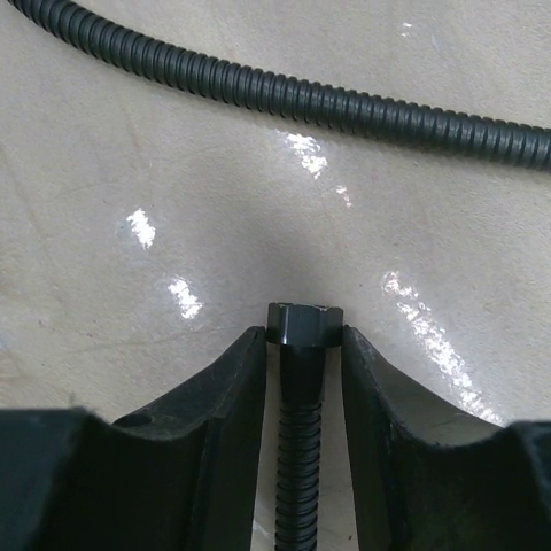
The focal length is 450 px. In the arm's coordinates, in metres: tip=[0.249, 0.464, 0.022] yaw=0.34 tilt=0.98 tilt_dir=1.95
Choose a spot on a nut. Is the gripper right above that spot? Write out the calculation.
Nut: pixel (304, 324)
Where the gripper would land: (303, 336)
Offset right in the picture ≈ 0.001 m
Offset up in the picture ≈ 0.004 m
Picture right, in the arm's axes = (cos(yaw), sin(yaw)) = (cos(0.34), sin(0.34)) = (0.943, 0.333)
Picture up, in the arm's axes = (-sin(yaw), cos(yaw)) = (-0.333, 0.943)
Move = offset right × picture right + offset up × picture up = 0.001 × (0.943, 0.333) + 0.004 × (-0.333, 0.943) = (0.000, 0.004) m
Target = tip + move = (0.249, 0.464) + (0.000, 0.004) = (0.249, 0.468) m
Distance to move = √(0.000² + 0.004²) = 0.004 m
Lined up (within 0.02 m)? 0.004 < 0.02, so yes
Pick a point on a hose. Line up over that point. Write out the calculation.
Hose: pixel (301, 459)
Where the gripper would land: (303, 336)
Offset right in the picture ≈ -0.001 m
Offset up in the picture ≈ -0.039 m
Picture right, in the arm's axes = (cos(yaw), sin(yaw)) = (cos(0.34), sin(0.34)) = (0.943, 0.333)
Picture up, in the arm's axes = (-sin(yaw), cos(yaw)) = (-0.333, 0.943)
Move = offset right × picture right + offset up × picture up = -0.001 × (0.943, 0.333) + (-0.039) × (-0.333, 0.943) = (0.012, -0.037) m
Target = tip + move = (0.249, 0.464) + (0.012, -0.037) = (0.261, 0.427) m
Distance to move = √(0.012² + (-0.037)²) = 0.039 m
Already lined up (within 0.02 m)? 0.039 ≥ 0.02, so no
